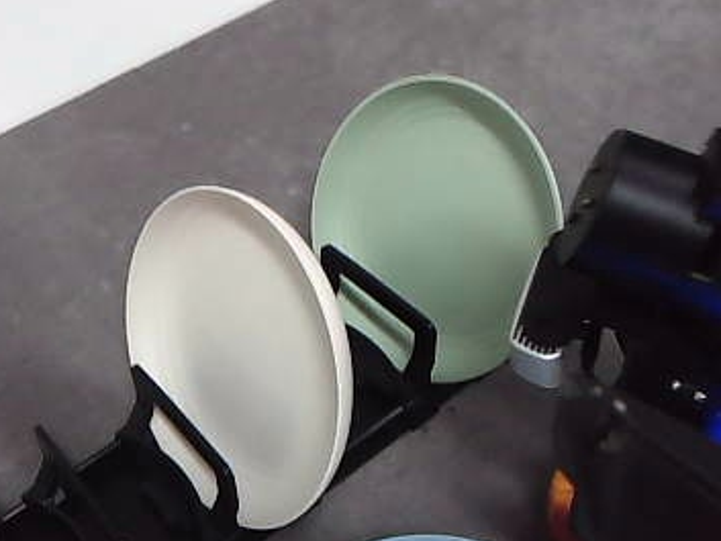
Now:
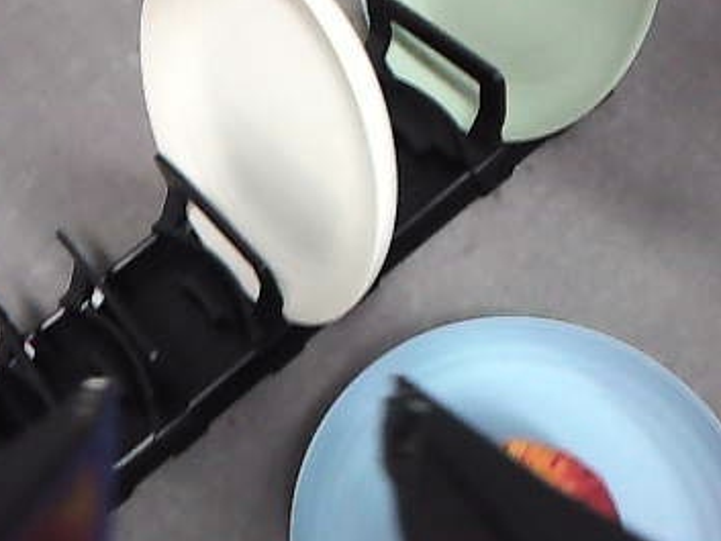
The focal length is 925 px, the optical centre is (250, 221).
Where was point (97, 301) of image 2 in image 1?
[59, 497]
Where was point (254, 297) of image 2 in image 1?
[209, 502]
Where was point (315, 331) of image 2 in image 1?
[263, 538]
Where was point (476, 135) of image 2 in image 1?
[409, 375]
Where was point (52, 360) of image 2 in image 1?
out of view
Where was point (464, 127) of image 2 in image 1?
[398, 367]
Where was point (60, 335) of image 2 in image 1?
[17, 530]
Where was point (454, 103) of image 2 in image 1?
[389, 346]
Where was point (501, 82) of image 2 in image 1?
[433, 331]
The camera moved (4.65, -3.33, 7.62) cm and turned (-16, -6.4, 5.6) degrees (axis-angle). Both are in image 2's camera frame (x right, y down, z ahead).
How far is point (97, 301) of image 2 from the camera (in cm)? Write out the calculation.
Same point in image 1: (59, 497)
Lens distortion: small
Without the rotation = (59, 497) rotated by (16, 6.4, -5.6) degrees = (185, 240)
Parallax in x = 185 − 97 = 88 px
Pixels from centre = 185 − 250 = -65 px
Depth = (focal length × move right − pixels from centre × move ahead) ÷ parallax = (925 × 4.65 − (-65) × 7.62) ÷ 88 = (4301.25 − (-495.3)) ÷ 88 = 4796.55 ÷ 88 = 54.5 cm
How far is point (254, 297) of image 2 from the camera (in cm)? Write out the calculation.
Same point in image 1: (209, 502)
Lens distortion: small
Without the rotation = (209, 502) rotated by (16, 6.4, -5.6) degrees = (327, 234)
Parallax in x = 327 − 254 = 73 px
Pixels from centre = 327 − 250 = 77 px
Depth = (focal length × move right − pixels from centre × move ahead) ÷ parallax = (925 × 4.65 − 77 × 7.62) ÷ 73 = (4301.25 − 586.74) ÷ 73 = 3714.51 ÷ 73 = 50.9 cm
